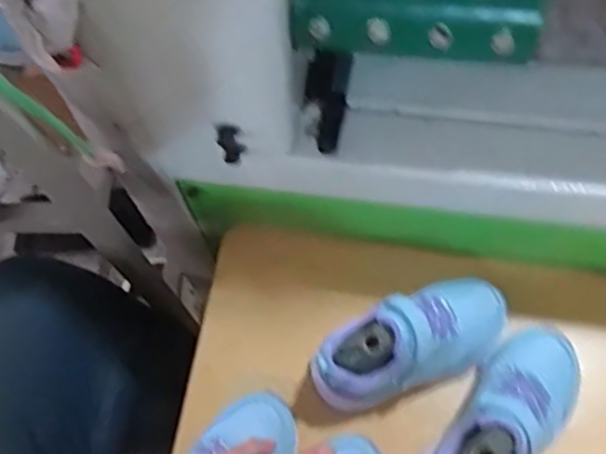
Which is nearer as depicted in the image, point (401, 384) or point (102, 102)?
point (102, 102)

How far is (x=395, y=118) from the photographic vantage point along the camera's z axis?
19.19 inches

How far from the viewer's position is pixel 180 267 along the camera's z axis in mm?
741

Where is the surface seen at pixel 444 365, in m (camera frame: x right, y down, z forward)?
(0.104, 0.101, 0.505)

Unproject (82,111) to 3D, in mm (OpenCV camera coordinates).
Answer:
(-144, -76, 444)

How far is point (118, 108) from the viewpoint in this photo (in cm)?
44.5

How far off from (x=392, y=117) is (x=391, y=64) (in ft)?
0.127

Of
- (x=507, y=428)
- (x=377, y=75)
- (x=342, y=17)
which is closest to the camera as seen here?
(x=342, y=17)

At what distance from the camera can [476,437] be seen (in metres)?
0.456

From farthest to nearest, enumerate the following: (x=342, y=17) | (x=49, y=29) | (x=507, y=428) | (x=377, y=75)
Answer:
(x=377, y=75)
(x=507, y=428)
(x=342, y=17)
(x=49, y=29)

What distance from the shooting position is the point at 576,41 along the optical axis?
392 mm

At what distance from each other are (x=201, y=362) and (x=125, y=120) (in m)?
0.211

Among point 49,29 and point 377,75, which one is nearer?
point 49,29

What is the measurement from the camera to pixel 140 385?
0.602 metres

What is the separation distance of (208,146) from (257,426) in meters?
0.203

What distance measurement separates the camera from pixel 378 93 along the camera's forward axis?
492mm

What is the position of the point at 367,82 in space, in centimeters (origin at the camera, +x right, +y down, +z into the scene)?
(4.6, -10.4, 49.2)

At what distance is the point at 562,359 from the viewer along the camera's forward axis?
50.2 cm

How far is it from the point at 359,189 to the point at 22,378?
11.45 inches

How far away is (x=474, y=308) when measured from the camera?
517mm

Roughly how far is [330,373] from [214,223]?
19.3cm

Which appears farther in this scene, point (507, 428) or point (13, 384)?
point (13, 384)

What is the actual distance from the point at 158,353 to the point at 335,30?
34.1cm
